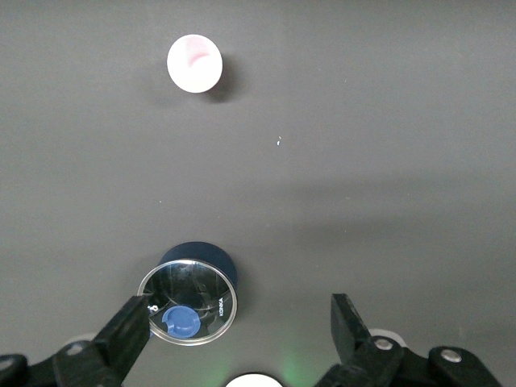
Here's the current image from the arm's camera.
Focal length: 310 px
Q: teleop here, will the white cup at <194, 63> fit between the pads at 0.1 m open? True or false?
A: True.
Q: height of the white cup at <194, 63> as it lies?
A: Roughly 0.089 m.
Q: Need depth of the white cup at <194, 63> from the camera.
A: Roughly 0.454 m.
